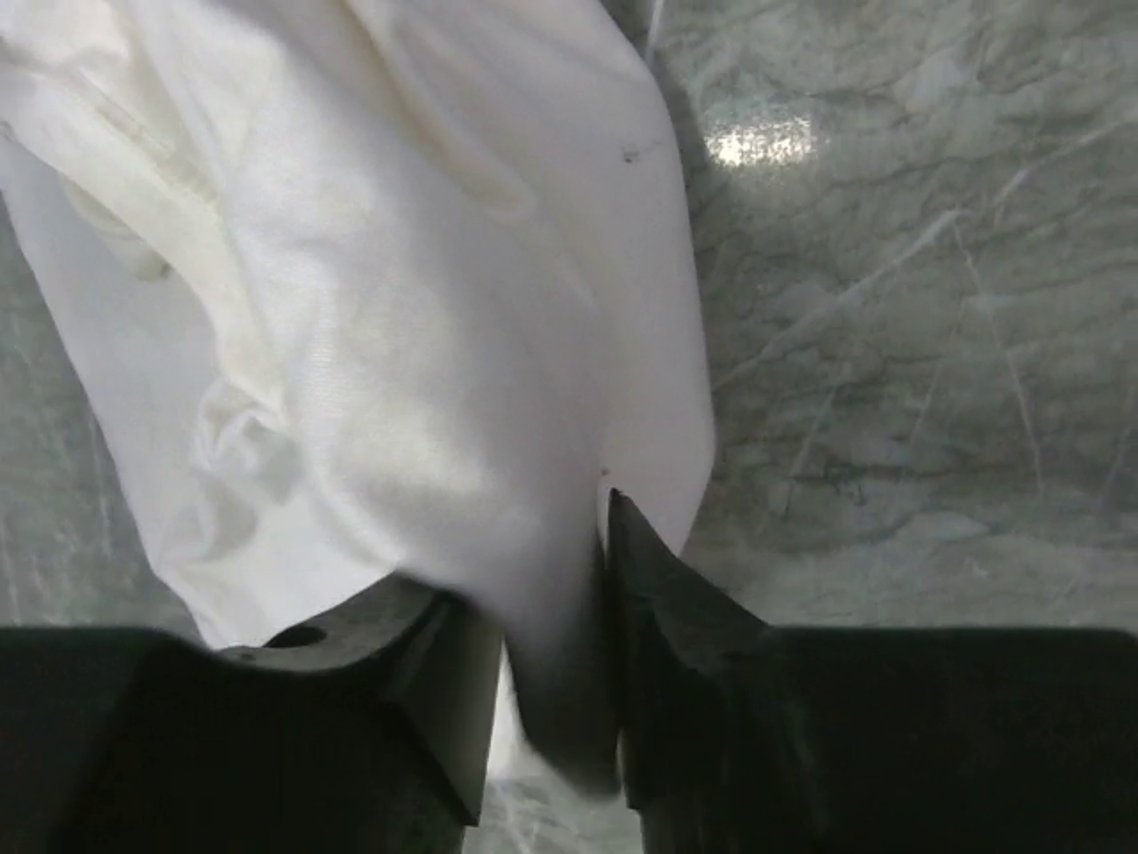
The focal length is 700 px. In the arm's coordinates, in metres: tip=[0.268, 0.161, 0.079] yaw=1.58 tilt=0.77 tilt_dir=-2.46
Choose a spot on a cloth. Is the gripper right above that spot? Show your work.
Cloth: pixel (358, 249)
Spot straight below the gripper: (629, 465)
Offset right in the picture ≈ -0.013 m
Offset up in the picture ≈ 0.055 m
Picture right, in the arm's axes = (cos(yaw), sin(yaw)) = (cos(1.58), sin(1.58)) = (-0.009, 1.000)
Picture up, in the arm's axes = (-sin(yaw), cos(yaw)) = (-1.000, -0.009)
Move = offset right × picture right + offset up × picture up = -0.013 × (-0.009, 1.000) + 0.055 × (-1.000, -0.009) = (-0.055, -0.013) m
Target = tip + move = (0.268, 0.161) + (-0.055, -0.013) = (0.213, 0.148) m
Length of the move = √((-0.055)² + (-0.013)²) = 0.057 m
Lined up (within 0.02 m)? 0.057 ≥ 0.02, so no
